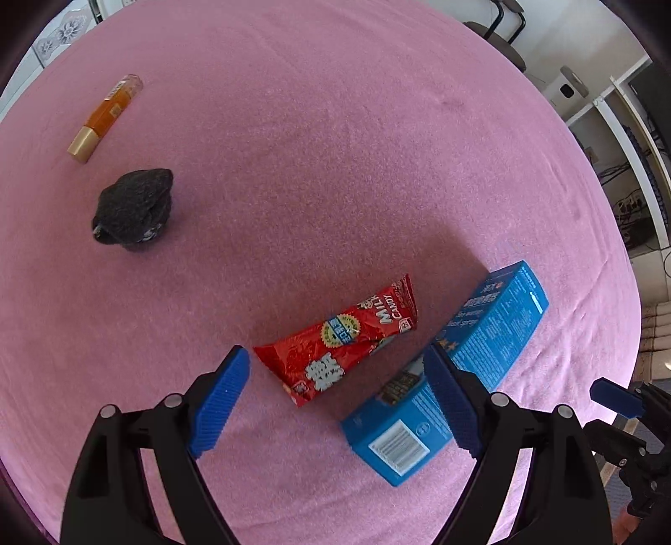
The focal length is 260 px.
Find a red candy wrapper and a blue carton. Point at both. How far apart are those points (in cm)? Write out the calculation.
Red candy wrapper: at (310, 360), depth ~ 14.9 cm
Blue carton: at (399, 428), depth ~ 12.2 cm
Difference across the image ~ 6.0 cm
Depth difference = 14.9 - 12.2 = 2.7 cm
Total distance = sqrt(difference across the image**2 + depth difference**2) = sqrt(6.0**2 + 2.7**2) = 6.6 cm
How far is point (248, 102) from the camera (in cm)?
19.2
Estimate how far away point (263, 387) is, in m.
0.159
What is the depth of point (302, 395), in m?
0.143
